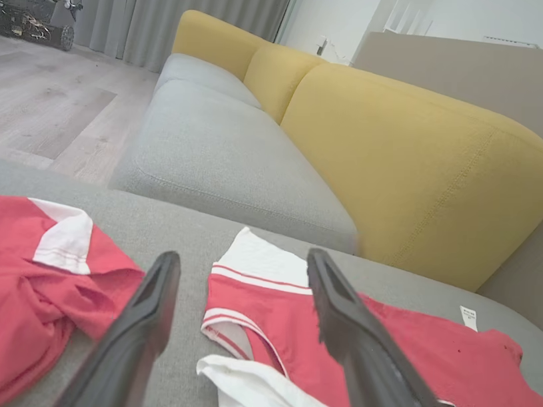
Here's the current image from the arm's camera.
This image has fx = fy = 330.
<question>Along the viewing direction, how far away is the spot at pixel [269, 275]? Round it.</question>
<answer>37 centimeters</answer>
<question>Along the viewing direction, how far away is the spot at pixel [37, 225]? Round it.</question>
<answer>27 centimeters</answer>
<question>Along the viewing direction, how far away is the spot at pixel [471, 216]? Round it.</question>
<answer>71 centimeters</answer>
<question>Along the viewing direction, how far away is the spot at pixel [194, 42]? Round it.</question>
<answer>268 centimeters</answer>
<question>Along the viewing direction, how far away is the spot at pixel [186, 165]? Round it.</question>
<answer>65 centimeters</answer>
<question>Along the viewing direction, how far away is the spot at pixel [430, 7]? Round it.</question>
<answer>182 centimeters</answer>
